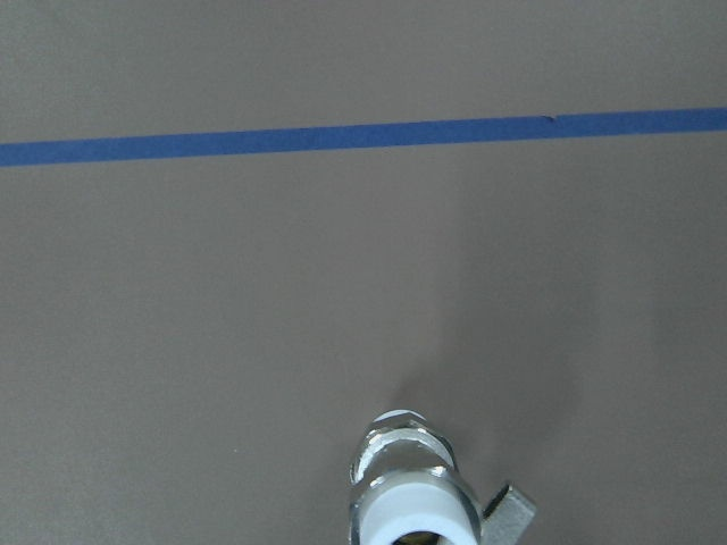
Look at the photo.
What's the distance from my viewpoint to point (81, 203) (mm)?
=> 235 mm
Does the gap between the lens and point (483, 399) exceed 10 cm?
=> yes
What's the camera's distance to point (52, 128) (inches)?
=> 9.2 in
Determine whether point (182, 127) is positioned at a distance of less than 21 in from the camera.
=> yes
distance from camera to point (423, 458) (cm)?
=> 17.7 cm
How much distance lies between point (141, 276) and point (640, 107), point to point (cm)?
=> 23.4 cm
